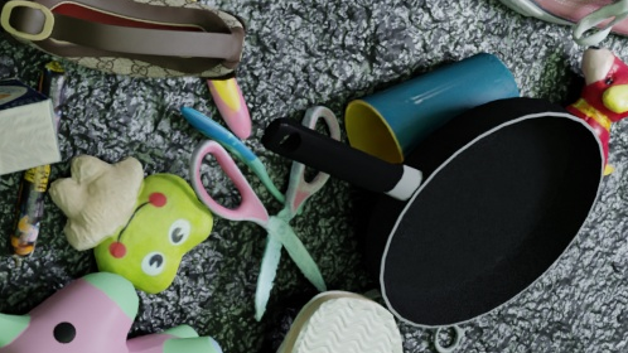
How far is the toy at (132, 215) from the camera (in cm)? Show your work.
Edges: (51, 183), (173, 280)
Real size across the view ≈ 11.3 cm
Size in the image = sqrt((173 - 51)^2 + (280 - 183)^2) = 156 px
Focal length ≈ 1160 px
Distance = focal length * real size / size in the image = 1160 * 11.3 / 156 = 84.0 cm
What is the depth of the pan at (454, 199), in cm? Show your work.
Edges: (276, 154), (588, 126)
Real size across the view ≈ 22.6 cm
Size in the image = sqrt((588 - 276)^2 + (154 - 126)^2) = 313 px
Distance = focal length * real size / size in the image = 1160 * 22.6 / 313 = 83.8 cm
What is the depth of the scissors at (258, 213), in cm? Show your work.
Edges: (319, 106), (319, 291)
Real size across the view ≈ 14.1 cm
Size in the image = 291 - 106 = 185 px
Distance = focal length * real size / size in the image = 1160 * 14.1 / 185 = 88.4 cm
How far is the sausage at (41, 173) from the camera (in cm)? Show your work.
Edges: (58, 61), (21, 256)
Real size across the view ≈ 14.1 cm
Size in the image = sqrt((58 - 21)^2 + (256 - 61)^2) = 198 px
Distance = focal length * real size / size in the image = 1160 * 14.1 / 198 = 82.6 cm
